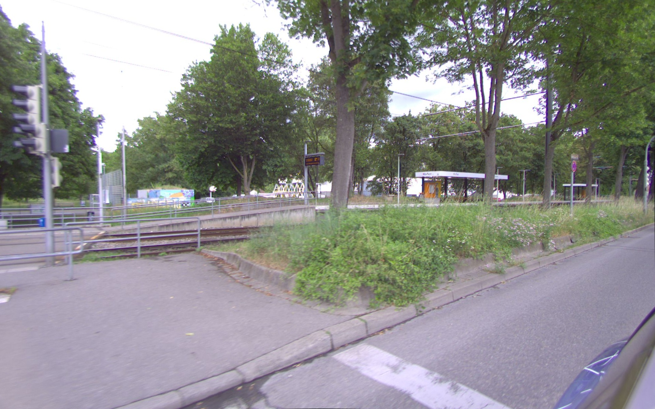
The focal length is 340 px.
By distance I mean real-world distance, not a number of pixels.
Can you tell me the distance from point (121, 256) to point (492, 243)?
30.8ft

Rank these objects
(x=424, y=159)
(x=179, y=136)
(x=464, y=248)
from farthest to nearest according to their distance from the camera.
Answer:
(x=424, y=159) → (x=179, y=136) → (x=464, y=248)

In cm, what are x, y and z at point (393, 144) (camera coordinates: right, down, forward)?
(685, -534, 3312)

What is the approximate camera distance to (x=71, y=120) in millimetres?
25924

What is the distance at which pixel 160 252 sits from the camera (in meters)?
9.79

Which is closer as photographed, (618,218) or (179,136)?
(618,218)

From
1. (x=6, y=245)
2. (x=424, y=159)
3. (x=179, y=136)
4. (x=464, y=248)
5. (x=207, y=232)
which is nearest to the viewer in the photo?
(x=464, y=248)

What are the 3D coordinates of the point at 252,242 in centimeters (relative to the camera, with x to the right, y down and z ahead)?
(-140, 79, 670)

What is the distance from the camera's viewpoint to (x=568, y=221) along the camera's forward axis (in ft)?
35.8

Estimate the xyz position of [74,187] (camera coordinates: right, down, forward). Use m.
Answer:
(-41.11, -2.10, 56.00)

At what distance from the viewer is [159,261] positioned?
767 cm

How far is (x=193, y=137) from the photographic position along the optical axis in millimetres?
23151

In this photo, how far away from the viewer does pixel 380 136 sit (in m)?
33.6

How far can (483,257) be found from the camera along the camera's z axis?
6.91 m

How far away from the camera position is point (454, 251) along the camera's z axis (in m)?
6.65

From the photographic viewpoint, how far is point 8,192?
49162 millimetres

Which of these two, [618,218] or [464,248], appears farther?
[618,218]

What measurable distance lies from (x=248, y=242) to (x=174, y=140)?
17.6 meters

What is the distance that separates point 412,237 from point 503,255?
2.96 metres

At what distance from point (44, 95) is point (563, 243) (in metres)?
14.0

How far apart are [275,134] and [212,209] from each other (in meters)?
11.2

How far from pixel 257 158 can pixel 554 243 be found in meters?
19.8

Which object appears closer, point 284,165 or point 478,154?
point 284,165
